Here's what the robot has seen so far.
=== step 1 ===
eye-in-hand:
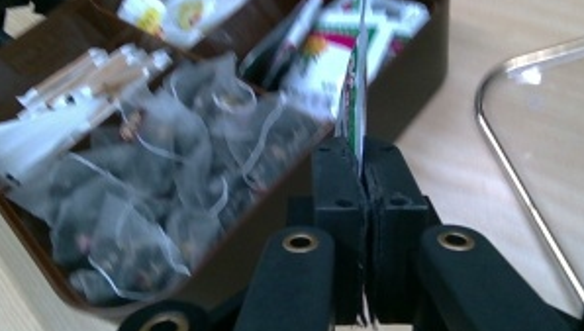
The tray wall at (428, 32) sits 21.3cm from the camera.
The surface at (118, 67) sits 28.7cm from the camera.
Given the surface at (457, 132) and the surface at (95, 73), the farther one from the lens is the surface at (95, 73).
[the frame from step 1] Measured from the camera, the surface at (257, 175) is 20.3cm away.
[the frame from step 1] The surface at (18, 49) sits 30.4cm from the camera.
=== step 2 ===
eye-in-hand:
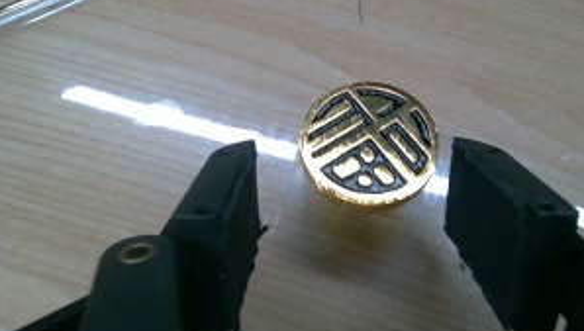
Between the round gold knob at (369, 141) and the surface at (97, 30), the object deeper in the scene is the surface at (97, 30).
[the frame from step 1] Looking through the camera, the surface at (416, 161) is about 23.7cm away.
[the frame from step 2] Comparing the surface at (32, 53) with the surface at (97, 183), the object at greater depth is the surface at (32, 53).
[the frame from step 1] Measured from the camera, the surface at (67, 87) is 29.9cm away.
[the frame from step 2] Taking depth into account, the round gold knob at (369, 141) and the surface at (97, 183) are 8.3cm apart.
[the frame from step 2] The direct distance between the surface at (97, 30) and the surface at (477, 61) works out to 13.5cm.
